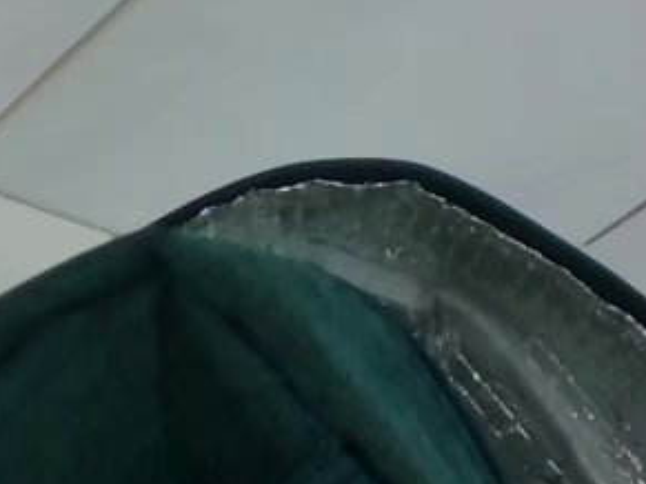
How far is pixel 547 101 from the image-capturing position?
589 millimetres

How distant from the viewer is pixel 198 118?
19.52 inches

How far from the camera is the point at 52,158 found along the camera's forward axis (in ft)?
1.574

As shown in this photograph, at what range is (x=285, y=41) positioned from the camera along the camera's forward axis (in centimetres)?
47.9

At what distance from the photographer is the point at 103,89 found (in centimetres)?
46.0

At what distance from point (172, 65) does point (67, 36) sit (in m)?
0.046

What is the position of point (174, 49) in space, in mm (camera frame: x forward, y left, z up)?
(457, 50, 65)

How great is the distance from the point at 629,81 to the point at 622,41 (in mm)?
35

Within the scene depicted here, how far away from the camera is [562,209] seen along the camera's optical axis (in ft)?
2.253

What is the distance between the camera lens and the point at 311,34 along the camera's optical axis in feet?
1.581

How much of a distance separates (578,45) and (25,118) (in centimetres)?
23.2

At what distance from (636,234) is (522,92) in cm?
19.9

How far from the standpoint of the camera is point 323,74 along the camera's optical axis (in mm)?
506

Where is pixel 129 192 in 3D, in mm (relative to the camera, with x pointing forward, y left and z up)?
(517, 74, 19)

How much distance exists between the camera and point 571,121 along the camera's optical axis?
61.3cm

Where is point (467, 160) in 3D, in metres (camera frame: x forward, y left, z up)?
(0.606, -0.063, 0.035)
